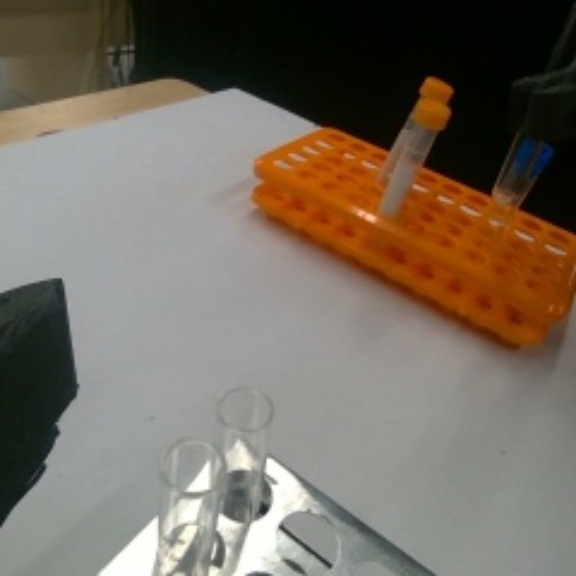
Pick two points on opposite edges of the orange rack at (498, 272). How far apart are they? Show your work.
Actual size ≈ 23.9 cm
Opposite edges: (270, 154), (570, 304)
Size in the image = √((570 - 270)² + (304 - 154)²) = 335 px
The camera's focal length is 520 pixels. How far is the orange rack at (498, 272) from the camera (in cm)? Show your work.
Depth = focal length · actual size / size in the image = 520 · 23.9 / 335 = 37.1 cm
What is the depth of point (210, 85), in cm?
150.6
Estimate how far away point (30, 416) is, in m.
0.07
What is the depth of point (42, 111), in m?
0.55
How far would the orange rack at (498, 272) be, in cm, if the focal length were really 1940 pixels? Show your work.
Depth = focal length · actual size / size in the image = 1940 · 23.9 / 335 = 138.4 cm
